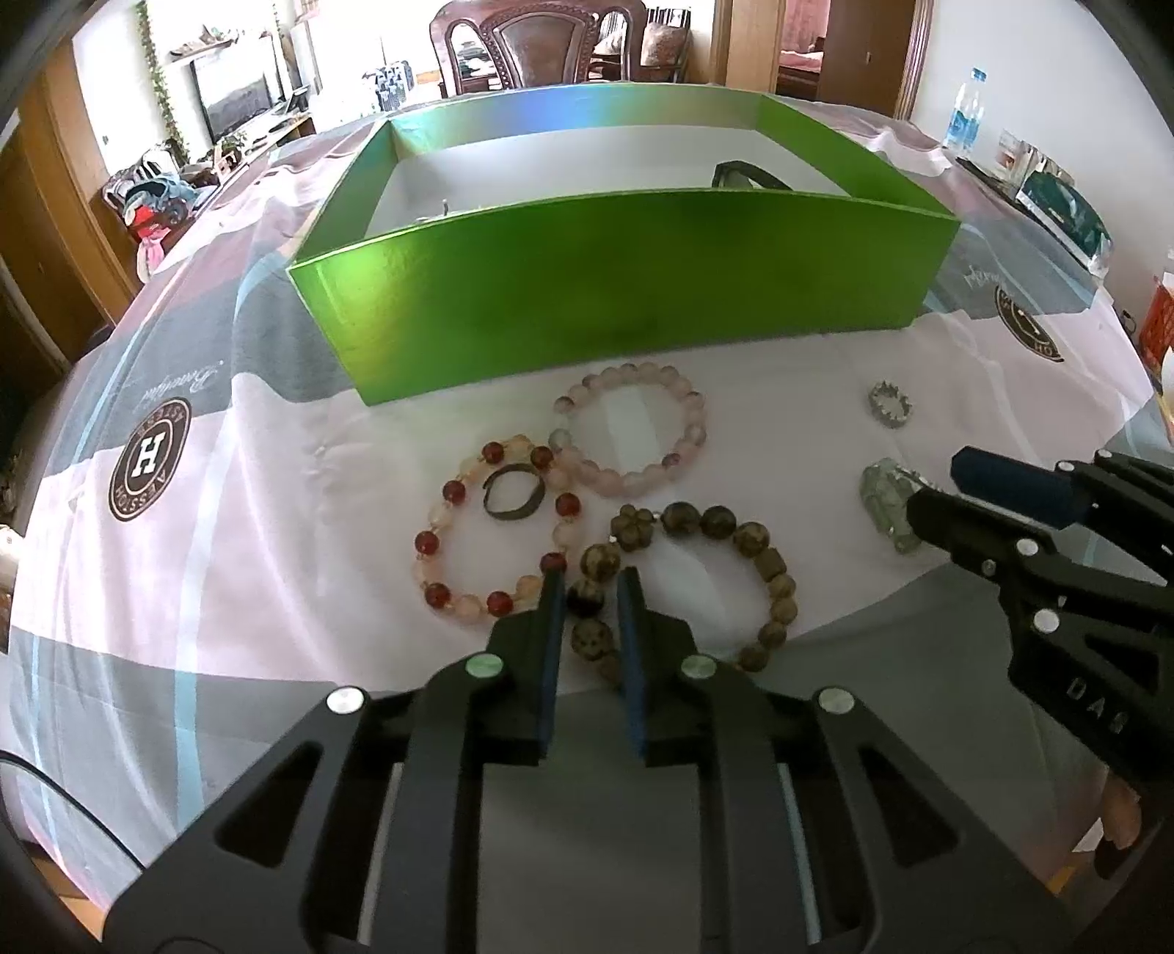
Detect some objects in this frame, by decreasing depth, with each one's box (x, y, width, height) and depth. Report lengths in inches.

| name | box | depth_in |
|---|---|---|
| silver ring | [868, 380, 45, 49] | 6.5 |
| brown bead bracelet | [412, 434, 170, 191] | 5.9 |
| pink bead bracelet | [549, 362, 158, 137] | 5.7 |
| green box | [289, 84, 671, 320] | 5.4 |
| brown bead bracelet | [566, 501, 232, 184] | 5.2 |

